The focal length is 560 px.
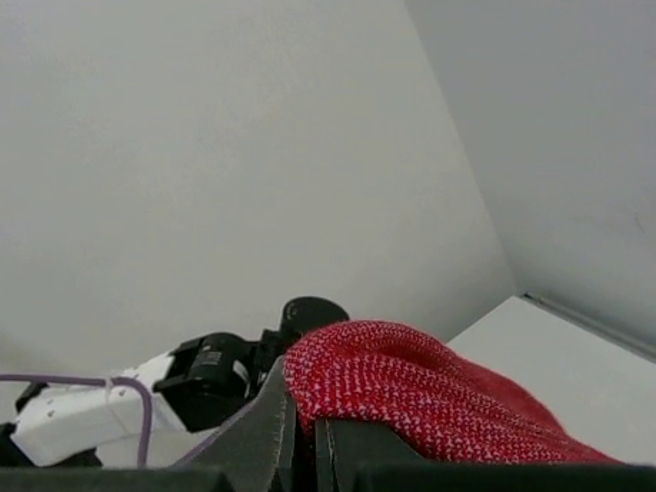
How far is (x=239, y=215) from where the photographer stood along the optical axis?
0.913 m

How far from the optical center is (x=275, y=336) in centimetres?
45.0

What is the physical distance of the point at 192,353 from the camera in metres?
0.501

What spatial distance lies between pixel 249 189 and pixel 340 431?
83.6 cm

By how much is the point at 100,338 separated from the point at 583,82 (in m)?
0.783

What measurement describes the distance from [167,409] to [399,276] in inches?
25.64

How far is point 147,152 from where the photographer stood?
2.736ft

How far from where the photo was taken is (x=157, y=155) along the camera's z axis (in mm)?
841

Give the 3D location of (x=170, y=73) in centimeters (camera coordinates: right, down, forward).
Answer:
(-22.7, -24.7, 81.7)

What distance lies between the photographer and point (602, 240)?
0.846 m

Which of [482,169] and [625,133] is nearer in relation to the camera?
[625,133]

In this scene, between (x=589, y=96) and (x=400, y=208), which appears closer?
(x=589, y=96)

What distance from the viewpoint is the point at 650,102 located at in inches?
25.29

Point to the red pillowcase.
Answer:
[420, 394]

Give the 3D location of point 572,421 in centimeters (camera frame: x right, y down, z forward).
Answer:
(35.3, 25.3, 80.1)

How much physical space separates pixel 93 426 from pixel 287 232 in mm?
505

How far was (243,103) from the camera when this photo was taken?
34.14 inches
